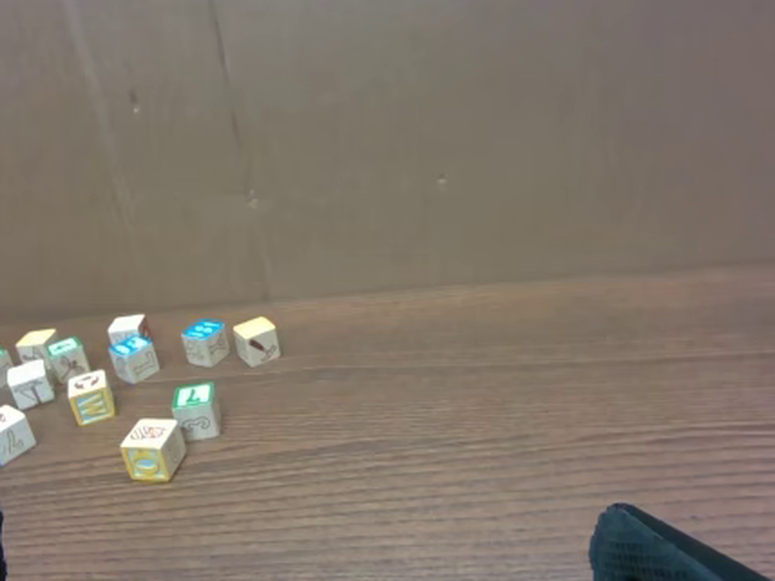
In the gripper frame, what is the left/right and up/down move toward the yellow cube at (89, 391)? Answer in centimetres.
left by 18.0 centimetres, down by 17.9 centimetres
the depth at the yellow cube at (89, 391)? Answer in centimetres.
47.0 centimetres
